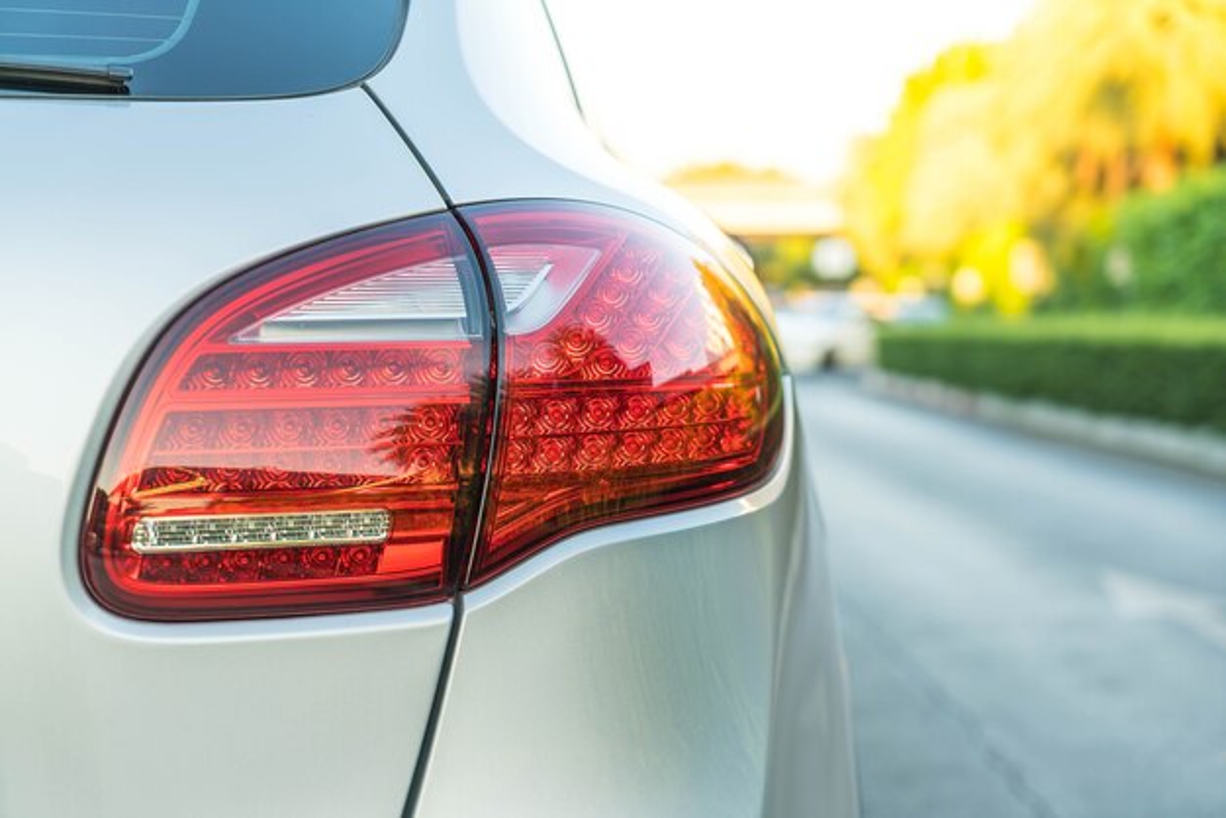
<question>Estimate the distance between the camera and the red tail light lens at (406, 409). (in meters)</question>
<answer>1.48</answer>
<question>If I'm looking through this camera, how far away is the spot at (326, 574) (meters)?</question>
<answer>1.47</answer>
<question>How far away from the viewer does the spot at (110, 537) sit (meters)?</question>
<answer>1.47</answer>
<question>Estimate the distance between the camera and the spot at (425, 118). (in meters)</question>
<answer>1.50</answer>
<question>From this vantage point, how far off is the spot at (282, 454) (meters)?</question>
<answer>1.47</answer>
